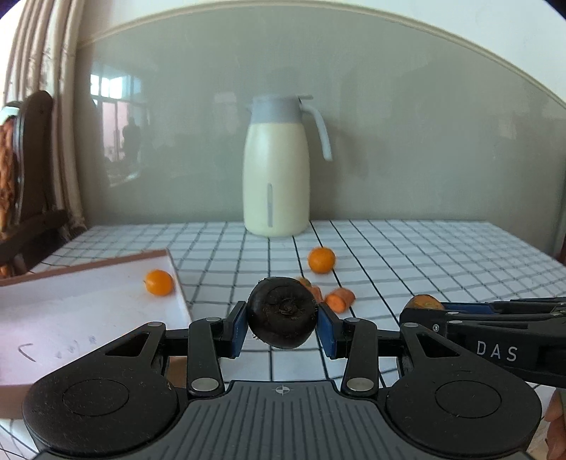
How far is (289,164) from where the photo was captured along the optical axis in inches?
18.07

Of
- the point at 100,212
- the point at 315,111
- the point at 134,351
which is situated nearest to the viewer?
the point at 134,351

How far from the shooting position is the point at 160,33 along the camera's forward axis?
1.462 feet

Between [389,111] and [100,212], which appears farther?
[100,212]

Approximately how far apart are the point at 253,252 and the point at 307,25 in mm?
545

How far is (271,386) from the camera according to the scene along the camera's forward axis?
0.199ft

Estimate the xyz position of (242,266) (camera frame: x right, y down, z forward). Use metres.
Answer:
(-0.060, 0.033, 0.392)

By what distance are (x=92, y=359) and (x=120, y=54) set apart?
0.75 meters

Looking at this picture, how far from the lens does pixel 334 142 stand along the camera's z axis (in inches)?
22.57

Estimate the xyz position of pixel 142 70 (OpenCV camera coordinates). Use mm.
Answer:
(-348, -430, 479)

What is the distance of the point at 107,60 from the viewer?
1.481 feet

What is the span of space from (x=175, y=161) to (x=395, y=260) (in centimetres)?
52.1

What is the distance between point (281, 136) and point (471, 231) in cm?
51.6

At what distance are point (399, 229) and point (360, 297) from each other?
12.02 inches

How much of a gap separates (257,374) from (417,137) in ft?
2.11

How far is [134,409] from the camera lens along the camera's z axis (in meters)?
0.04

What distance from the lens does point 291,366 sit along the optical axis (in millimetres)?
215

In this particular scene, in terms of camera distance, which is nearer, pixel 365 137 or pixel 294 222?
pixel 294 222

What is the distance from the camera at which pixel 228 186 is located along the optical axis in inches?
23.55

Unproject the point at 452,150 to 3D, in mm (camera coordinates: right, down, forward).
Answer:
(466, -259, 583)

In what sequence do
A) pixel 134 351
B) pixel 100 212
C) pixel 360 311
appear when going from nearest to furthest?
pixel 134 351 → pixel 360 311 → pixel 100 212

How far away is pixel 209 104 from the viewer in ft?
1.74

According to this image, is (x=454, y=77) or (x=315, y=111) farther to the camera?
(x=454, y=77)
